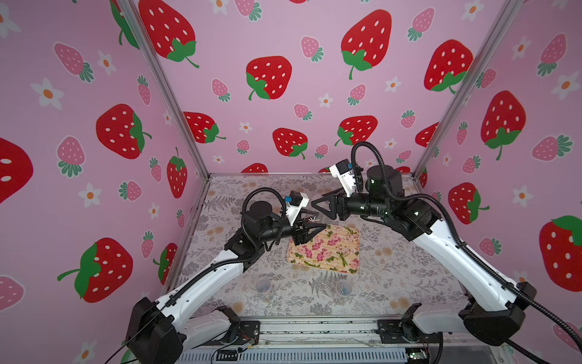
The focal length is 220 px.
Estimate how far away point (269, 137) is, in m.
1.098
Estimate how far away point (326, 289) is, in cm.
85.3
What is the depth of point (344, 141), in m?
1.114
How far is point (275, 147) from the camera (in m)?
1.149
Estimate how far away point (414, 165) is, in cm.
124.7
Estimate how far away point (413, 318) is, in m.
0.641
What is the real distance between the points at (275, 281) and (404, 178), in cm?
88.6
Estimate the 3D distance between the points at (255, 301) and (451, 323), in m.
0.610
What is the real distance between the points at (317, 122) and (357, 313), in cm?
81.3
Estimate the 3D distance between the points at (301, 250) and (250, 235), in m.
0.420
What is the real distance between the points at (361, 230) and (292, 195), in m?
0.544
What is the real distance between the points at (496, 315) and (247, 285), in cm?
73.9
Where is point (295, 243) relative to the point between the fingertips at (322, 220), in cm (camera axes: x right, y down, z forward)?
-7.9, 5.9, -5.1
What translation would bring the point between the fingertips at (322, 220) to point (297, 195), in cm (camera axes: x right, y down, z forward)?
-7.5, -7.4, -7.6
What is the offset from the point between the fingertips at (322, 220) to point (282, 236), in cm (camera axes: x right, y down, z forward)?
-11.7, 4.0, -5.1
